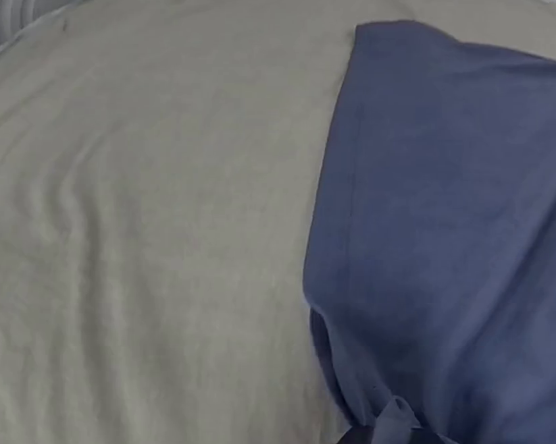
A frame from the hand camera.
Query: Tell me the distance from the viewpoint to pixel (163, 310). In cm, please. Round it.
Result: The camera is 18 cm from pixel (163, 310).
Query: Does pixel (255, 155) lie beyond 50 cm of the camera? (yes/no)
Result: no
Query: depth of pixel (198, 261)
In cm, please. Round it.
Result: I'd say 19 cm.
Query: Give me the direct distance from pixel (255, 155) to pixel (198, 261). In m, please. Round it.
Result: About 0.09 m apart.
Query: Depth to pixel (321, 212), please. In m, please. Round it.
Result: Approximately 0.20 m.
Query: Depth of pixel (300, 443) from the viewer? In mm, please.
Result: 132 mm, roughly.
